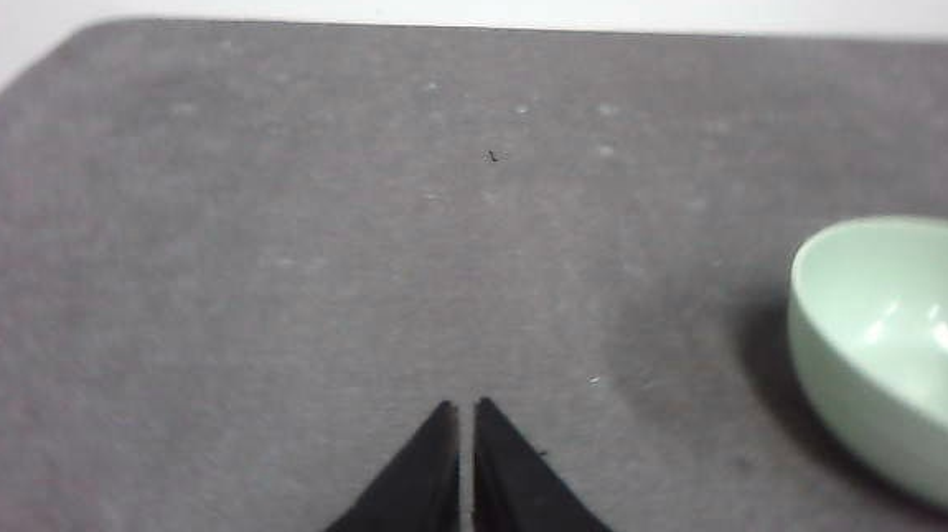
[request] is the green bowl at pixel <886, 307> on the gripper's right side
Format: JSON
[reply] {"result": true}
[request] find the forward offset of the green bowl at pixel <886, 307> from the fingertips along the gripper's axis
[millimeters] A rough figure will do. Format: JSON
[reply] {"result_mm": 184}
